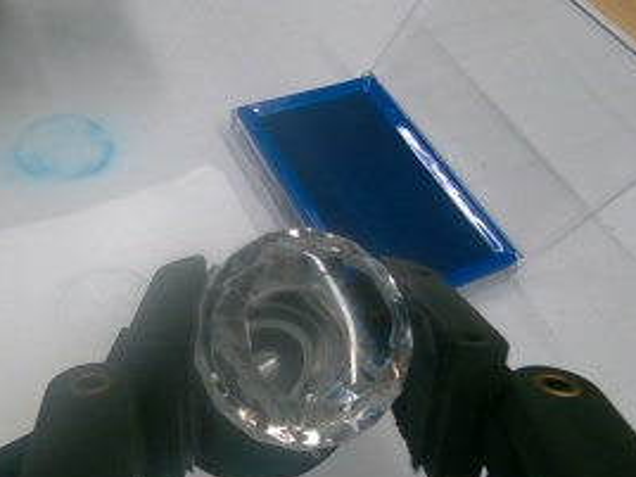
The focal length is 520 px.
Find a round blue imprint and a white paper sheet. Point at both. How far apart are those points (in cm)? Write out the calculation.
Round blue imprint: pixel (65, 148), depth ~ 26.2 cm
White paper sheet: pixel (27, 295), depth ~ 21.9 cm
Difference across the image ~ 7.4 cm
Depth difference = 26.2 - 21.9 = 4.3 cm
Straight-line distance = sqrt(difference across the image**2 + depth difference**2) = sqrt(7.4**2 + 4.3**2) = 8.6 cm
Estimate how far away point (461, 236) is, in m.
0.239
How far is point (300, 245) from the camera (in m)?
0.091
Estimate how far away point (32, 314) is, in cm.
21.5
